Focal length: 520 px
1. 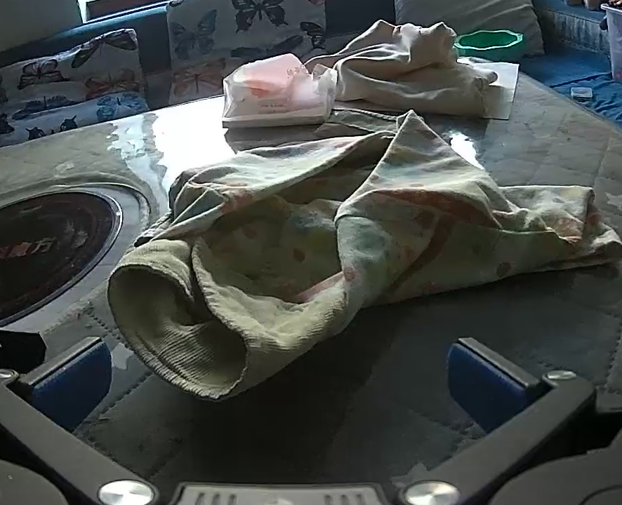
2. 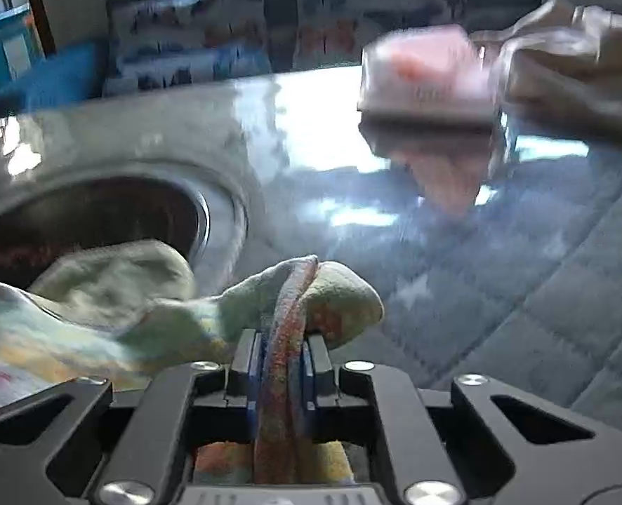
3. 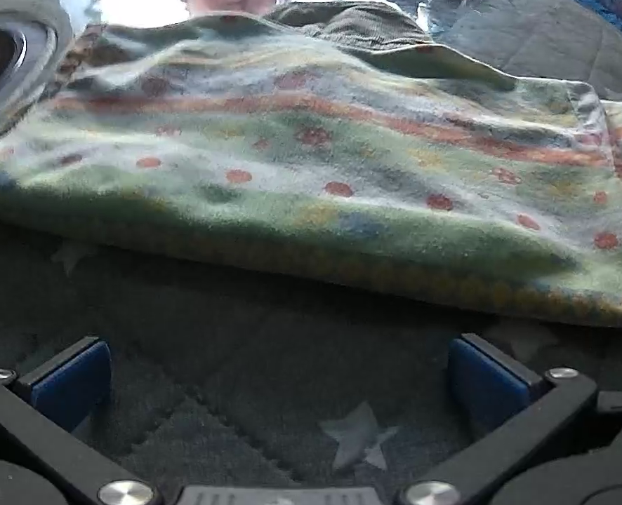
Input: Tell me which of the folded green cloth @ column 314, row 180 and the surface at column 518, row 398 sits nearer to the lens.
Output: the surface at column 518, row 398
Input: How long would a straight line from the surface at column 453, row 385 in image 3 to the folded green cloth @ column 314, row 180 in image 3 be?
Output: 0.086 metres
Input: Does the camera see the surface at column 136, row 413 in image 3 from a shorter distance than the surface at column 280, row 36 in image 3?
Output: yes
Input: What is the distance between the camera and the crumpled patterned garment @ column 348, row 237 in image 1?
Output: 0.284 metres
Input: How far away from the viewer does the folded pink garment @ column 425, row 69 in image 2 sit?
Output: 0.411 metres
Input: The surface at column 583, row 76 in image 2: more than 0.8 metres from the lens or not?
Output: no
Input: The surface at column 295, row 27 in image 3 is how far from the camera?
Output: 0.300 metres
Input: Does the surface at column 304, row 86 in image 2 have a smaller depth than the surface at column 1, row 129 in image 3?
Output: no
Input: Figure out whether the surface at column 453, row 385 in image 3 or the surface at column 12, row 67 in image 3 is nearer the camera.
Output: the surface at column 453, row 385 in image 3
